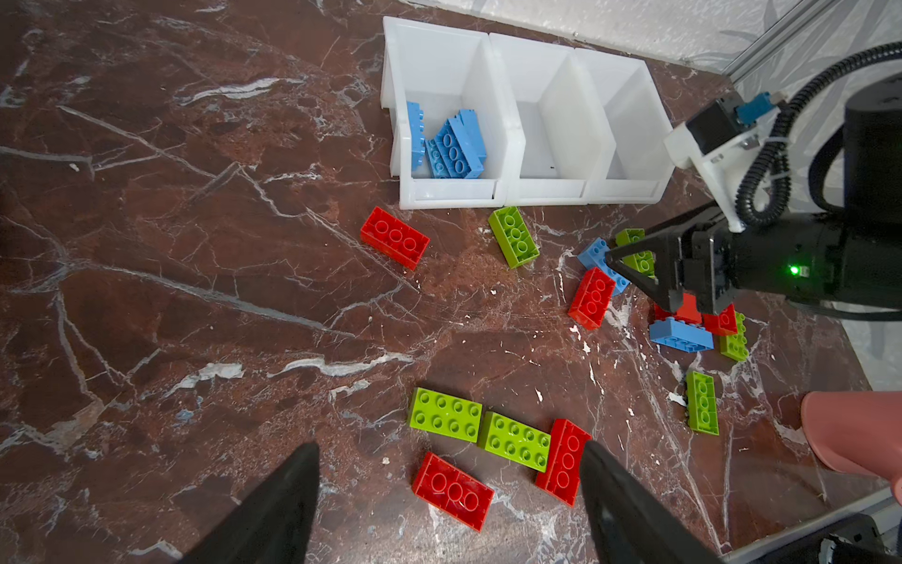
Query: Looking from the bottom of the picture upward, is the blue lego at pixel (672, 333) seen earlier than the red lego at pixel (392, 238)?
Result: Yes.
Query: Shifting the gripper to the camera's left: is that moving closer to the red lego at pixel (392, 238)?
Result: Yes.
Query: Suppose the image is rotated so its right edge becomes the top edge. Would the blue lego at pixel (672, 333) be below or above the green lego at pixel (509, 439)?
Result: Above.
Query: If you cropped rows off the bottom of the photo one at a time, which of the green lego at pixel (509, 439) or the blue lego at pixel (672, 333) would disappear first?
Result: The green lego.
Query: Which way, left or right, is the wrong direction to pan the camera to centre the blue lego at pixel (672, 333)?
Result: Left.
